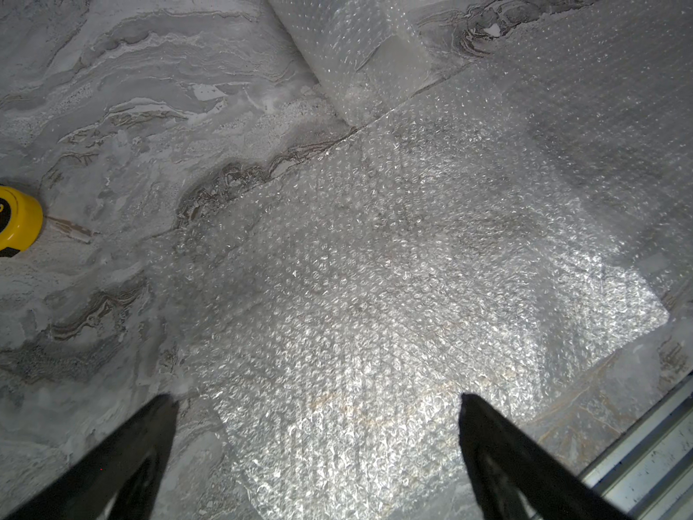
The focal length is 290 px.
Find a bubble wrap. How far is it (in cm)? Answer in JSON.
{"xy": [406, 276], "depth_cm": 28.8}
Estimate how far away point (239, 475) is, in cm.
24.3
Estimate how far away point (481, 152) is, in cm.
32.5
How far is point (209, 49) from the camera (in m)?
0.336
